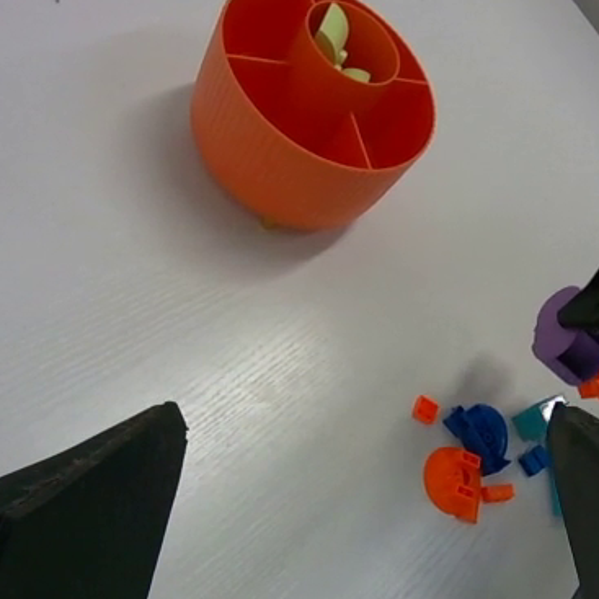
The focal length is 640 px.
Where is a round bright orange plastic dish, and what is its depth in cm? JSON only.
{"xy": [271, 139], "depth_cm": 35.9}
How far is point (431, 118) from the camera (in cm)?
42.8
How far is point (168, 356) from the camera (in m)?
0.37
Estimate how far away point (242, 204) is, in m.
0.44
